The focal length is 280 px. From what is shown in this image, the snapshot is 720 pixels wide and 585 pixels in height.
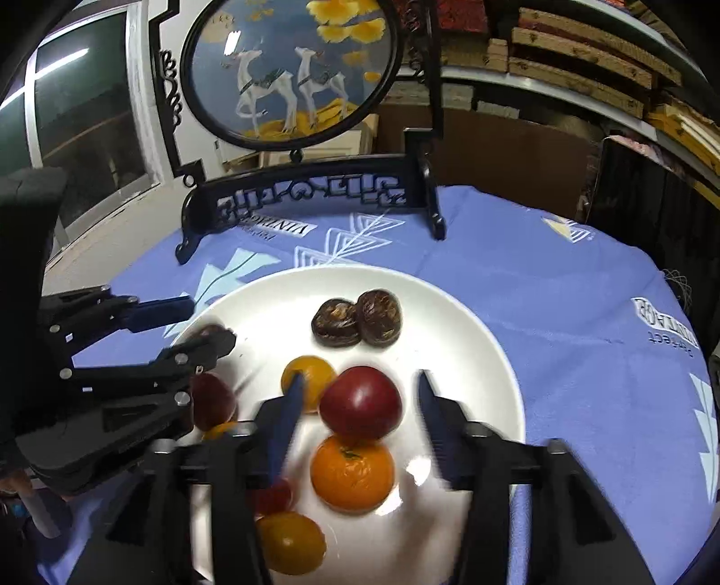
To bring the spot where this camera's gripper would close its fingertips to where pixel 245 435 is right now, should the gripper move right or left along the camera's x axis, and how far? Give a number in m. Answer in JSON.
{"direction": "left", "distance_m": 0.035}

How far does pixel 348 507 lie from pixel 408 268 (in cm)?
24.0

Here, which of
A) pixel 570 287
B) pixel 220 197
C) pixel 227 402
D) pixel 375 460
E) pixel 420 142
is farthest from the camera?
pixel 220 197

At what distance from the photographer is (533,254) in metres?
0.305

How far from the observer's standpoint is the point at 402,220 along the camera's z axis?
382mm

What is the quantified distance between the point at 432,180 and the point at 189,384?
34.7cm

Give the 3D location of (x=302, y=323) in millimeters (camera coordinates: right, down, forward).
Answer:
(-50, 14, 229)

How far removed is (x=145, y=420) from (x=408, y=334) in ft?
0.595

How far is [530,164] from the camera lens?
0.737 m

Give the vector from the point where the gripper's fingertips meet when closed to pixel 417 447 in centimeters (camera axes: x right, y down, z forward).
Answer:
(3.3, 4.9, 2.3)

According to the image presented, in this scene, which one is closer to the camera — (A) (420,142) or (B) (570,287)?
(B) (570,287)

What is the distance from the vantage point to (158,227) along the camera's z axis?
97.3 centimetres

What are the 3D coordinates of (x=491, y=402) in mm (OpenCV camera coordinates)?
(80, 59, 151)

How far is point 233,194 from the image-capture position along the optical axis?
1.186 feet

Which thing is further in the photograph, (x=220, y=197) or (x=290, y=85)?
(x=220, y=197)

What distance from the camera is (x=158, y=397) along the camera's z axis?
0.285 feet

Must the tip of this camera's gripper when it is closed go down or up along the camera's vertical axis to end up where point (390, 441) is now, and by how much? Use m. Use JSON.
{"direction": "down", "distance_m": 0.047}

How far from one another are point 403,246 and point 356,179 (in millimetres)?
125

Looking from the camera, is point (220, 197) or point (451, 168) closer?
point (220, 197)

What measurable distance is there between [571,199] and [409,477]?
1.031 metres

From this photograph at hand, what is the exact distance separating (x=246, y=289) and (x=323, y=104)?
256 millimetres

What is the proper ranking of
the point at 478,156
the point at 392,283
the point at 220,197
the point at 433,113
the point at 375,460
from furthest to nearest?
the point at 478,156
the point at 220,197
the point at 433,113
the point at 392,283
the point at 375,460

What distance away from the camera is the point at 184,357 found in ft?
0.375

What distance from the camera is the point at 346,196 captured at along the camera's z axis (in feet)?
1.253

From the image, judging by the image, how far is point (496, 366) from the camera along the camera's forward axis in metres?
0.159

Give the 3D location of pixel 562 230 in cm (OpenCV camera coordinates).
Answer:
(32.6, -12.4, 35.4)

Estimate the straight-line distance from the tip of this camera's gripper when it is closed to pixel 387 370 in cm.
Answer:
6.7
